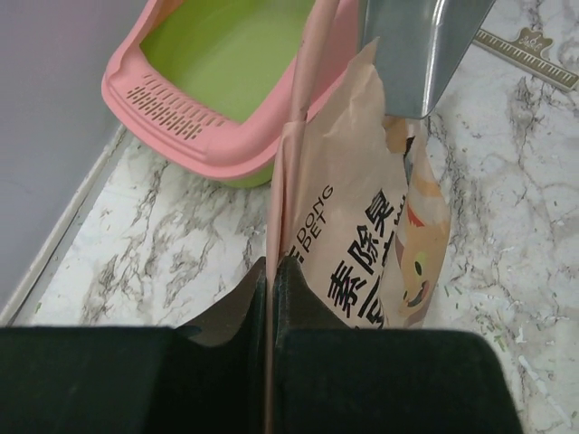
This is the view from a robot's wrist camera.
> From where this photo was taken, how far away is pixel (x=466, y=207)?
39.3 centimeters
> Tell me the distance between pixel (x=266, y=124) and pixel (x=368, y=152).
19.9 centimeters
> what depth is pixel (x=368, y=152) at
17.6 centimeters
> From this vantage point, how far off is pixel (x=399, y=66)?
21.3 centimeters
